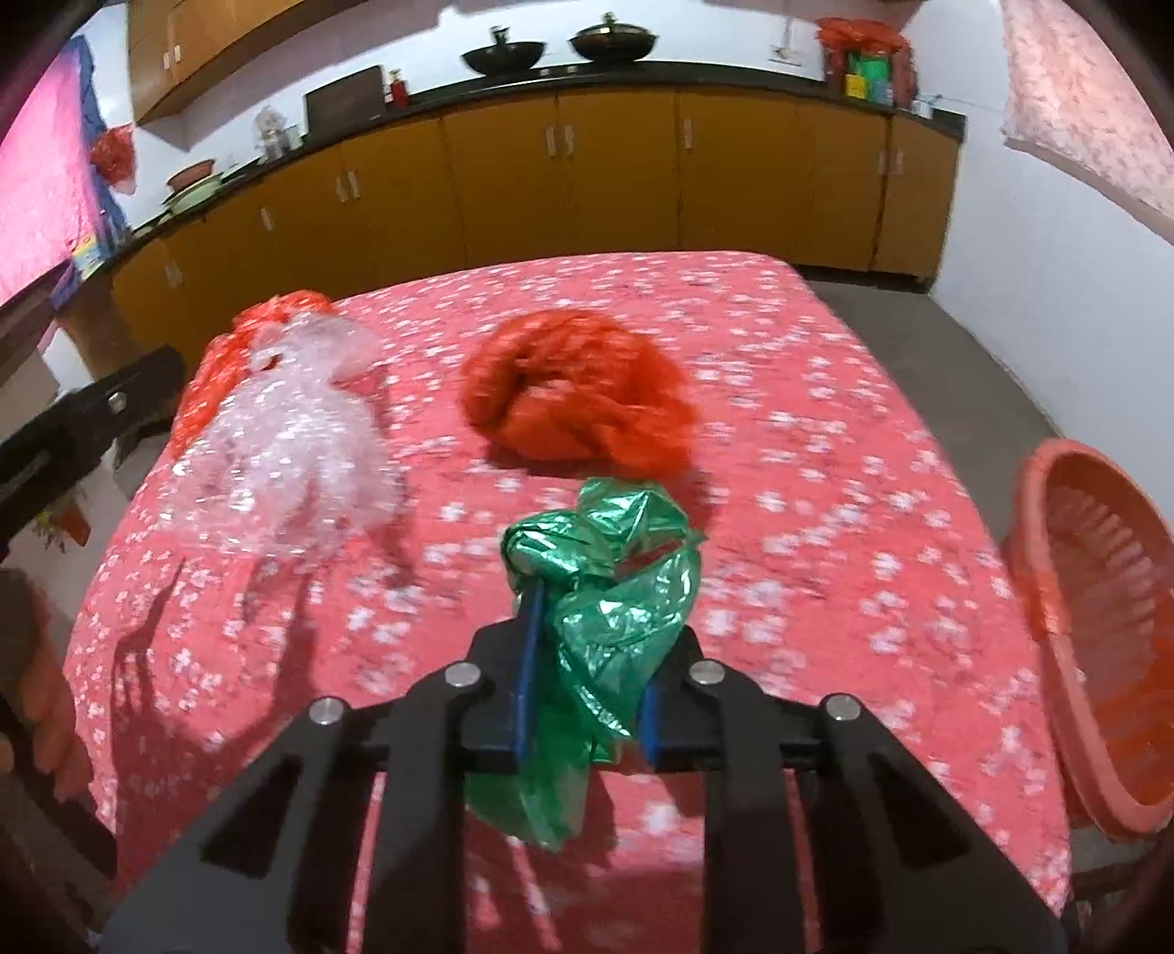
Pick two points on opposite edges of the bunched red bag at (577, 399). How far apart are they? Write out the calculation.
Actual size ≈ 7.1 cm
Edges: (571, 477), (586, 310)
Size in the image = √((586 − 571)² + (477 − 310)²) = 168 px
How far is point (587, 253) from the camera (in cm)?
143.2
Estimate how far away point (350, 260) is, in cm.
139.0
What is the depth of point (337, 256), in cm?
136.7
